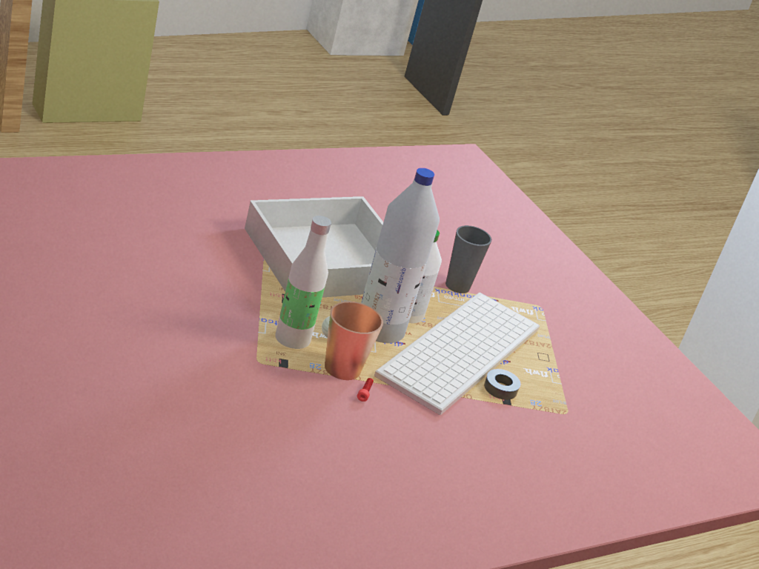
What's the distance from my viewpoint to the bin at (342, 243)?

2.45m

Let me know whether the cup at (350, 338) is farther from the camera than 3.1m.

nope

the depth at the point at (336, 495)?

1.87m

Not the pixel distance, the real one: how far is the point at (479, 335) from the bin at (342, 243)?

0.34m

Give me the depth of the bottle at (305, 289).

2.08m

